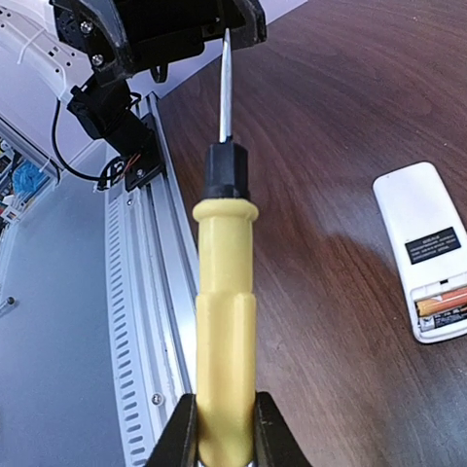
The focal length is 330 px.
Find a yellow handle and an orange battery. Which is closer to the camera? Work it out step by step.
Yellow handle: at (227, 301), depth ≈ 8.3 cm
Orange battery: at (453, 299), depth ≈ 16.5 cm
Depths: 8.3 < 16.5
Answer: yellow handle
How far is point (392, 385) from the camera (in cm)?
17.2
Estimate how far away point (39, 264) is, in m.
0.535
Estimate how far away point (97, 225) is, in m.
0.474
